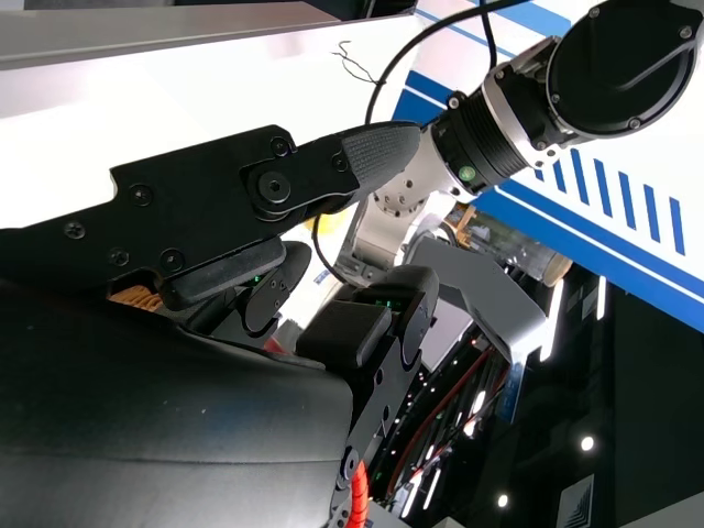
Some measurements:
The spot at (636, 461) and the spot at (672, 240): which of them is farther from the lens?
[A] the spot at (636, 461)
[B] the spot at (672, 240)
[A] the spot at (636, 461)
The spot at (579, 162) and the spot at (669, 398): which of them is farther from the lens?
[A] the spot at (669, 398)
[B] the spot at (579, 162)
[A] the spot at (669, 398)
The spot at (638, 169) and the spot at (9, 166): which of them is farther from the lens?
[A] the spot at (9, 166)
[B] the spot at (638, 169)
[B] the spot at (638, 169)
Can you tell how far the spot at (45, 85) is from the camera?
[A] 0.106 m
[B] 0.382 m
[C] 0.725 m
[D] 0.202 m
[D] 0.202 m
